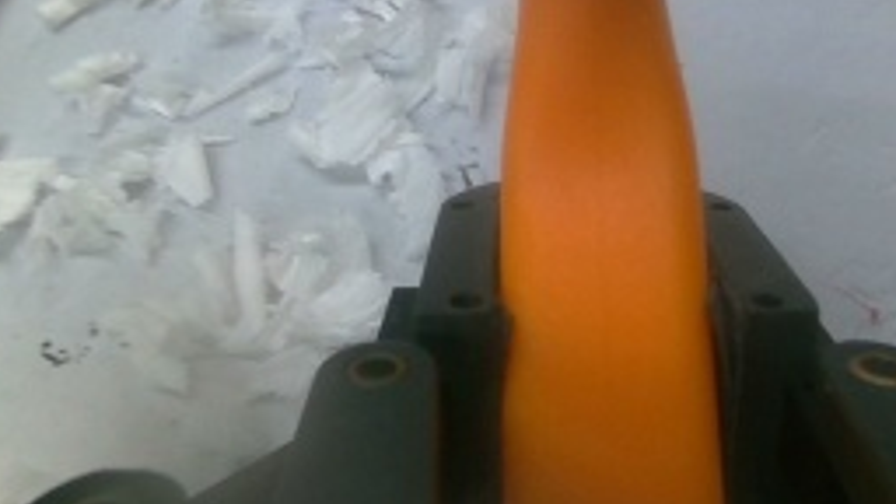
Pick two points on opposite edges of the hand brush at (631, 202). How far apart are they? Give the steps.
True span ≈ 2.3 cm
Edge pixels: (503, 206), (703, 200)
Span in pixels = √((703 - 503)² + (206 - 200)²) = 200 px
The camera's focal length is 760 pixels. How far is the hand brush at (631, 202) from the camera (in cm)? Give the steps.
Distance from the camera = focal length · true span / span in pixels = 760 · 2.3 / 200 = 8.7 cm
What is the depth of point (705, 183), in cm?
18.3
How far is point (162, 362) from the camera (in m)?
0.199
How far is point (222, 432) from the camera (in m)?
0.187
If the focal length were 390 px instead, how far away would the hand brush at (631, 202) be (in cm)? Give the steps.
Distance from the camera = focal length · true span / span in pixels = 390 · 2.3 / 200 = 4.5 cm
